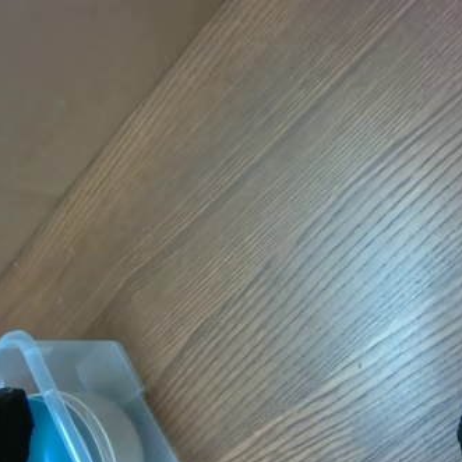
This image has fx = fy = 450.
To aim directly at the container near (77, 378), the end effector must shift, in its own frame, down.
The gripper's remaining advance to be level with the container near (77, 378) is 0.301 m.
